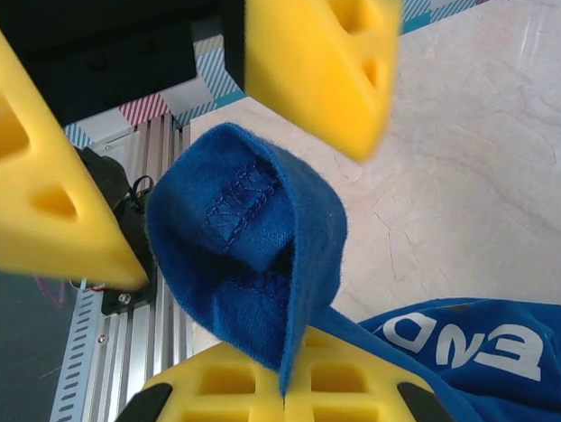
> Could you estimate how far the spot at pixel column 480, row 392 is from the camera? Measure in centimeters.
Looks like 19.3 centimeters.
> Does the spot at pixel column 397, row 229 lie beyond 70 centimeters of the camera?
nope
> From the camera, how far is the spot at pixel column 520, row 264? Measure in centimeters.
It's about 31.4 centimeters away.
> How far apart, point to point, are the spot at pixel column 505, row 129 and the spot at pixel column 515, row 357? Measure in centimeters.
About 31.6 centimeters apart.
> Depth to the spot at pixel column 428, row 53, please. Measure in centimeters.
Somewhere near 54.6 centimeters.
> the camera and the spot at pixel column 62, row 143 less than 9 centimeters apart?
yep
